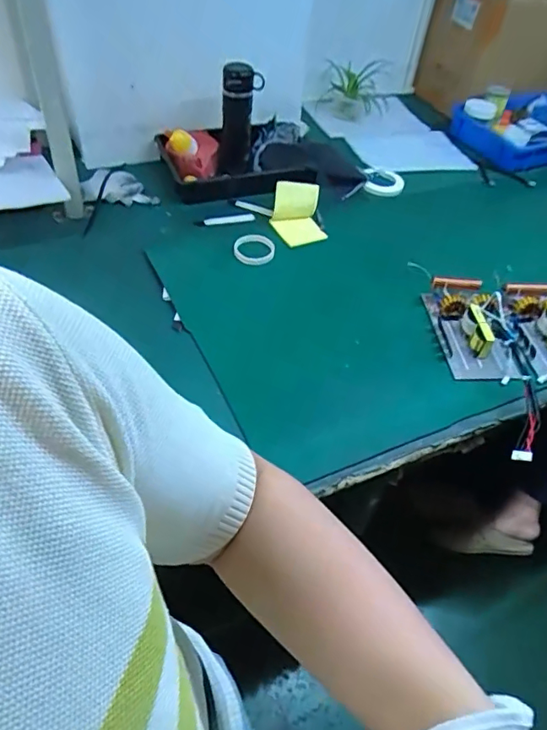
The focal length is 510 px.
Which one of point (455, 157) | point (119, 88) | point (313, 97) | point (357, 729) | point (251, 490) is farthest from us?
point (313, 97)

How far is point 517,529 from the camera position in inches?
47.69

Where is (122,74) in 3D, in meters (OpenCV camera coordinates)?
(-0.381, -0.733, 1.300)

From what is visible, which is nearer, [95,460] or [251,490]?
[95,460]

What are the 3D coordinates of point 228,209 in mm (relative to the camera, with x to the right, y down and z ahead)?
(-109, -374, 1235)

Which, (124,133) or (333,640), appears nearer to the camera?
(333,640)

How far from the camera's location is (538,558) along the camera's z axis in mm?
1515

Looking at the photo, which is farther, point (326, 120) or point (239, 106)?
point (326, 120)

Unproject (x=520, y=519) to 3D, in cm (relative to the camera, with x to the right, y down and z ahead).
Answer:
(58.0, 36.2, 120.7)

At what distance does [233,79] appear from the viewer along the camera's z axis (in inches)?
45.39

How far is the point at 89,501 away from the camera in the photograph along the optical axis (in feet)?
0.629

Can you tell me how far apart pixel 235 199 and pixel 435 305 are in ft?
1.772

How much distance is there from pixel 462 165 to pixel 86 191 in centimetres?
99.7

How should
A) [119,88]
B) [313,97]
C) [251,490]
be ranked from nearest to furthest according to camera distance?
[251,490], [119,88], [313,97]

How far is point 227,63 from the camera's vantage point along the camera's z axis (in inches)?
44.85

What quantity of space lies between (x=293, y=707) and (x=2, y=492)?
1242mm

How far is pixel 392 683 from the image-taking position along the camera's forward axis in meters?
0.281

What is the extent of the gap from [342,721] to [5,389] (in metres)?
1.263

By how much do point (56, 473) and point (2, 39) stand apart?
132.9cm

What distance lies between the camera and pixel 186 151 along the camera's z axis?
4.044ft

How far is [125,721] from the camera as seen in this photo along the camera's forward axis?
18.2 centimetres

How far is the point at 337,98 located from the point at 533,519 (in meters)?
1.274

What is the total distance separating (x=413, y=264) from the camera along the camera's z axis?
1.120 metres
